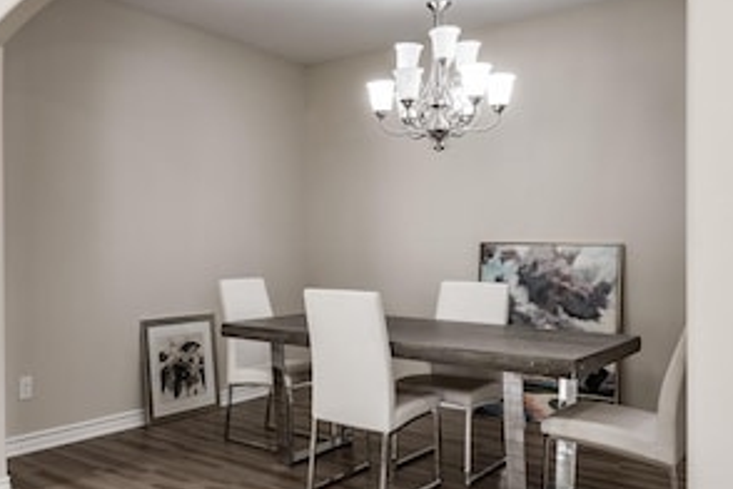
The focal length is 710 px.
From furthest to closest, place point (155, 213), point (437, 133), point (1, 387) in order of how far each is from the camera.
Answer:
point (155, 213) → point (437, 133) → point (1, 387)

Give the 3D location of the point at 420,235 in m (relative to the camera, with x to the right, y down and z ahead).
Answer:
(0.36, -0.07, 5.54)

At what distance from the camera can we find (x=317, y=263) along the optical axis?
19.7ft

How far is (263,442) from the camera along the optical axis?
165 inches

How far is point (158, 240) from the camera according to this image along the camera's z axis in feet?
15.3

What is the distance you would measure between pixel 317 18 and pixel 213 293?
2.07 metres

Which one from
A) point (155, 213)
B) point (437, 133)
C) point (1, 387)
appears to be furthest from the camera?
point (155, 213)

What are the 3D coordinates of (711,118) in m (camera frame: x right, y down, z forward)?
(0.64, -0.24, 1.49)

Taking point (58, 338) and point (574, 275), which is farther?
point (574, 275)

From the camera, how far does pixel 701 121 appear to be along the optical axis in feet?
4.90

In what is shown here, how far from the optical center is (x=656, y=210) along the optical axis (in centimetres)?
472

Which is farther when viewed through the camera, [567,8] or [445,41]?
[567,8]

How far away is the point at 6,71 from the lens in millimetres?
3732

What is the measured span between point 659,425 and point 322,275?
3.38 m

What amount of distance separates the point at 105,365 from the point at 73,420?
39 centimetres

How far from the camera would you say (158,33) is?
4661mm

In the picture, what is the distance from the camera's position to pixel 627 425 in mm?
3166

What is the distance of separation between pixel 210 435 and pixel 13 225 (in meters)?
1.74

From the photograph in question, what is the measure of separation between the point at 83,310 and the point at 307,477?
68.1 inches

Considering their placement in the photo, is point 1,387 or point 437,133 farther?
point 437,133

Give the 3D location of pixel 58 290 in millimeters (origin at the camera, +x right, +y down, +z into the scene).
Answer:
(-1854, 278, 4009)

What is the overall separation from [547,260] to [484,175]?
74 centimetres

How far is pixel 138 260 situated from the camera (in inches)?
178
